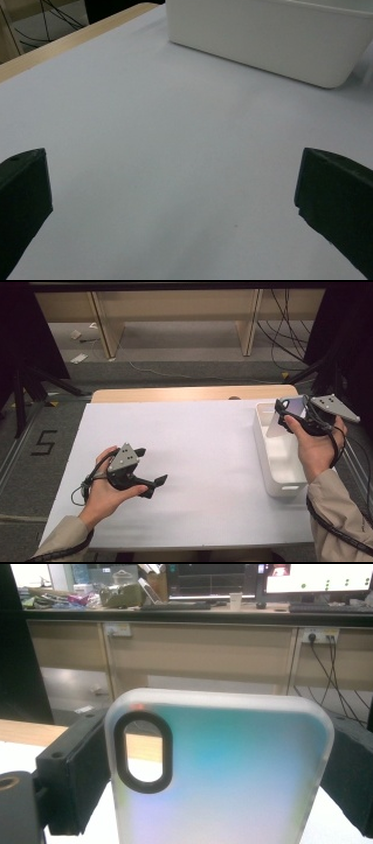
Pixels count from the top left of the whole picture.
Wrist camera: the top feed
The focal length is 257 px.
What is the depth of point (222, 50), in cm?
37.4
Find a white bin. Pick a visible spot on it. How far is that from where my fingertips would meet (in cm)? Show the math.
Where the fingertips would meet: pixel (174, 155), depth ≈ 11.4 cm
White bin: pixel (280, 37), depth ≈ 31.2 cm
Ahead = object depth - fingertip depth = 31.2 - 11.4 = 19.8 cm
Right of the fingertips ≈ 14.7 cm
Down from the fingertips ≈ -13.2 cm
Distance = √(ahead² + right² + down²) = √(19.8² + 14.7² + (-13.2)²) = 28.0 cm
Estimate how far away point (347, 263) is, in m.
0.179
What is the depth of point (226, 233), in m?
0.197
